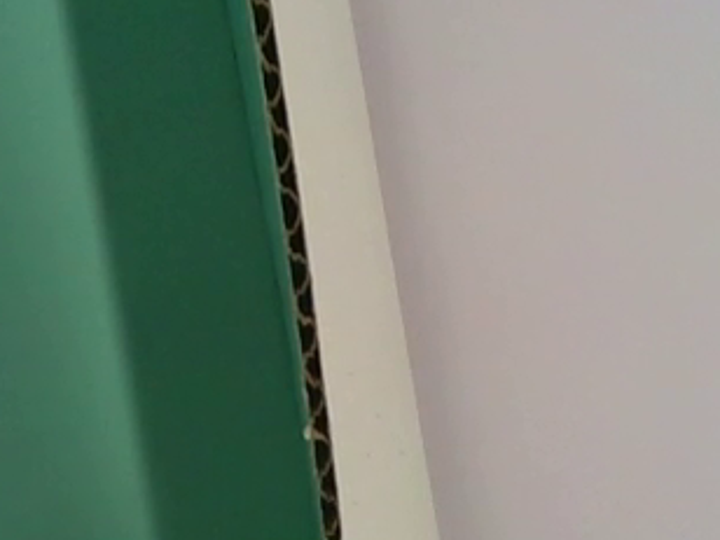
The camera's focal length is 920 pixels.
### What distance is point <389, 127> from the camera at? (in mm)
Somewhere near 427 mm.

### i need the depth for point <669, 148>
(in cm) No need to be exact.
The depth is 38 cm.

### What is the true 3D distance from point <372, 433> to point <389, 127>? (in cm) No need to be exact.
I'd say 14 cm.

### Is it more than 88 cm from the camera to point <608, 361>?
No

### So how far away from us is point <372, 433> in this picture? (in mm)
Approximately 380 mm.

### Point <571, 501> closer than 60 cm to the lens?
Yes

